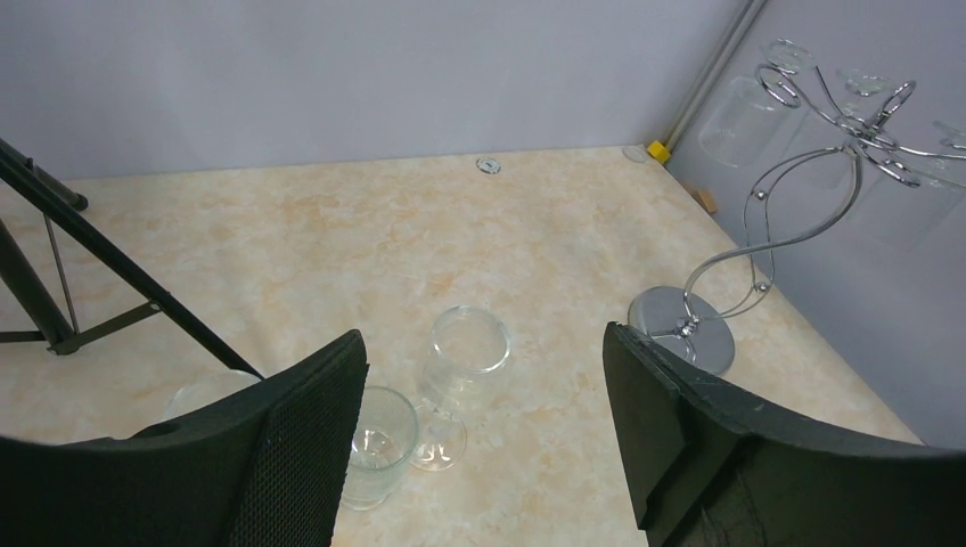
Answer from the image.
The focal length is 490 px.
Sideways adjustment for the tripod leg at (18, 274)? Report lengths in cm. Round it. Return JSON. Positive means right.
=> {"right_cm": -35}
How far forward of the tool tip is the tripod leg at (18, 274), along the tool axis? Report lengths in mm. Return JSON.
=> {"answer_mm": 150}
